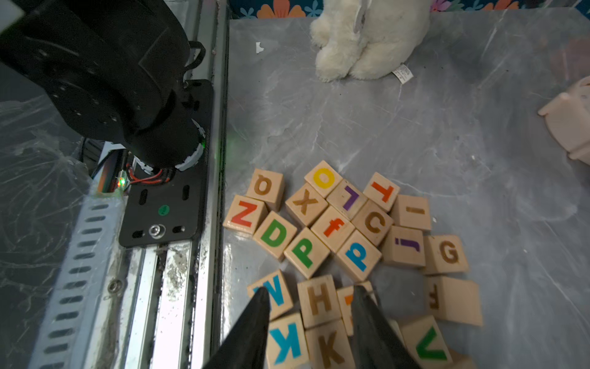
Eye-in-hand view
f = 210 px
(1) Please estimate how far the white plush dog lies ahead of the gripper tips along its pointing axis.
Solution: 9.8 inches in the pointing direction.
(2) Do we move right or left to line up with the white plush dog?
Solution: Should be right.
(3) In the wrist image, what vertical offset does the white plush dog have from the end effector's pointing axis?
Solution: Nudge it 4.5 inches up.
